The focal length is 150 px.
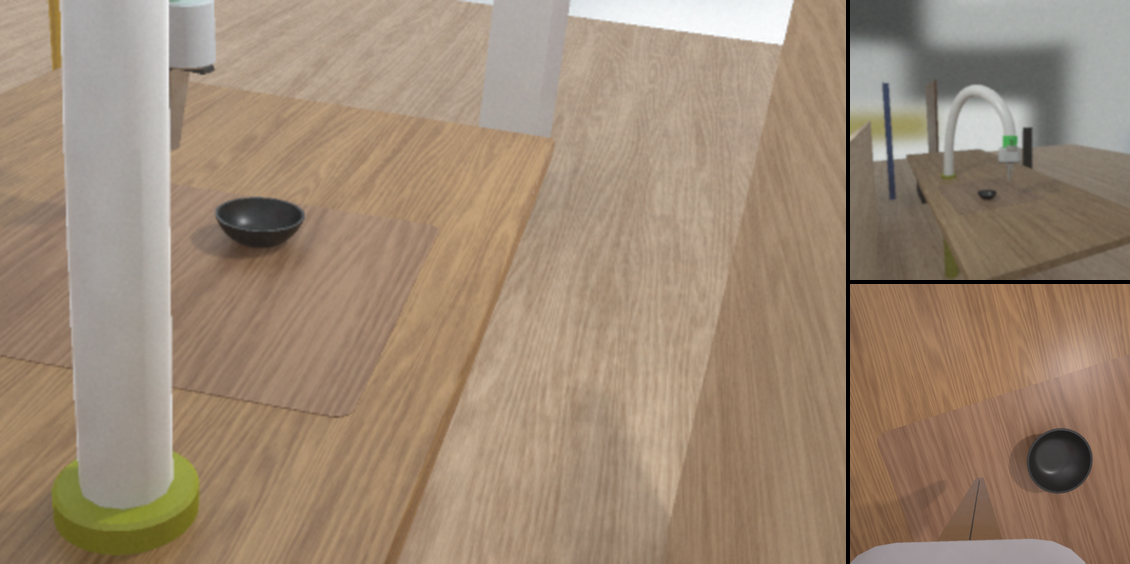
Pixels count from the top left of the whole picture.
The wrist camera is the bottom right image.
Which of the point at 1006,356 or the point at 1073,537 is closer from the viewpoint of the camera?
the point at 1006,356

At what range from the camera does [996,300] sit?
0.213m

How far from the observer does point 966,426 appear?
22.3cm

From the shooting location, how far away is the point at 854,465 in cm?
22.3

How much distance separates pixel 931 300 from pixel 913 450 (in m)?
0.210

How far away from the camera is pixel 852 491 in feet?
0.739

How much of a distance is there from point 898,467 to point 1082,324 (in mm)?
338

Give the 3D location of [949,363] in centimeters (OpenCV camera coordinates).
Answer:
(-5.7, -8.5, 21.7)

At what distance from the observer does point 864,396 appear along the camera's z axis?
217 mm

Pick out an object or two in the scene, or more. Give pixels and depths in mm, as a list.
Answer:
- bowl (1059, 460): 227 mm

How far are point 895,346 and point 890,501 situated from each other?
8.86 inches

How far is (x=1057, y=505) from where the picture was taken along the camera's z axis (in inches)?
9.30

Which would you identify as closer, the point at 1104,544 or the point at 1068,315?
the point at 1068,315

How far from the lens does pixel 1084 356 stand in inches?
8.77

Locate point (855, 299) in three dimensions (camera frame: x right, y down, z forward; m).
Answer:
(-0.181, -0.168, 0.208)

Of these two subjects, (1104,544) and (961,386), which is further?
(1104,544)

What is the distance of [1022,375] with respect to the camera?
22.2 cm

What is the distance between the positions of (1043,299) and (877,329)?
0.766 feet
